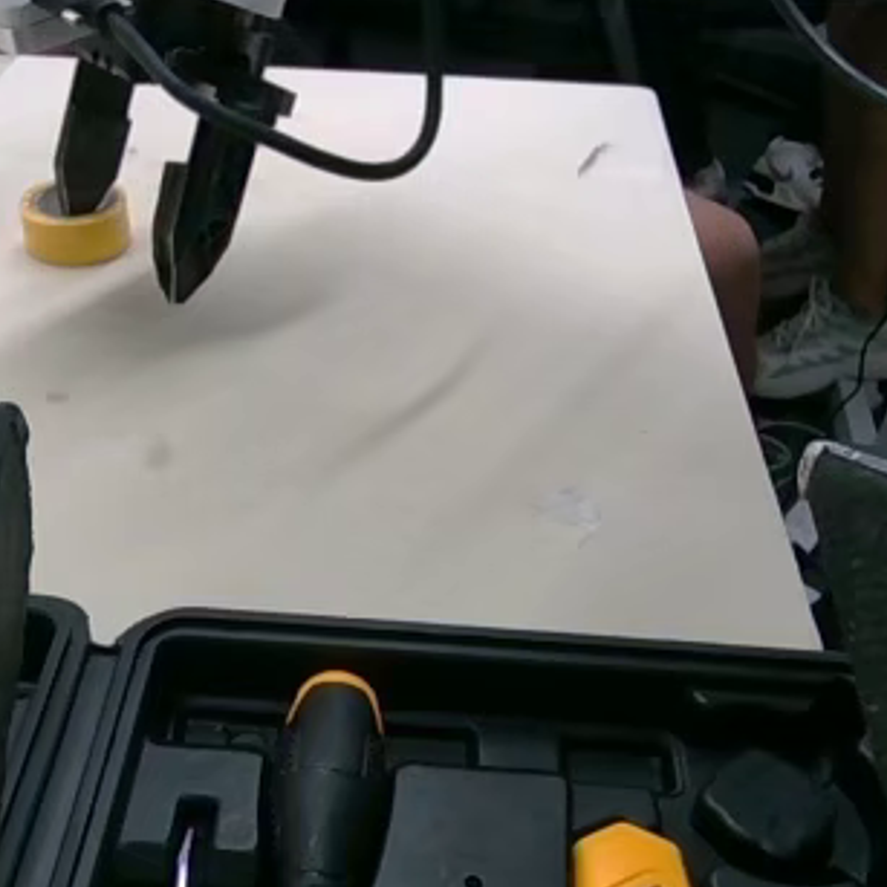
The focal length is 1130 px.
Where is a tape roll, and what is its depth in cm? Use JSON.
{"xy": [73, 241], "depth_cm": 46.2}
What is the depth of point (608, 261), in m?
0.488
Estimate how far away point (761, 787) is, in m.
0.260
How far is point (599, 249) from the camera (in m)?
0.497
